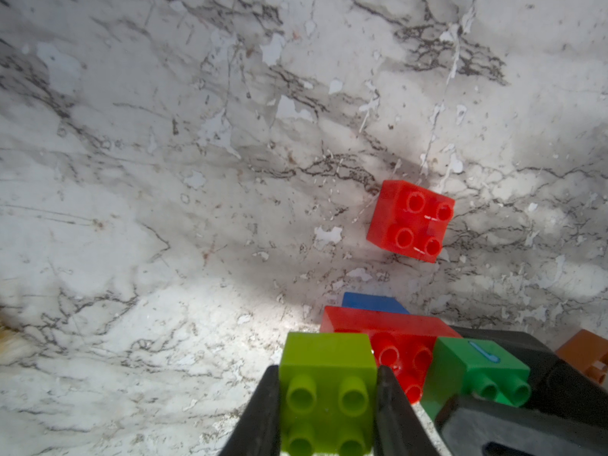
> Suppose a caption reads 'the green brick at (x=471, y=368) appears on the right side of the blue brick at (x=354, y=299)'. Is the caption in error?
(A) yes
(B) no
(B)
> Seen from the camera, is the motion right or left when the hand shifts sideways from where the green brick at (x=471, y=368) is to where the blue brick at (x=354, y=299) is?
(A) left
(B) right
(A)
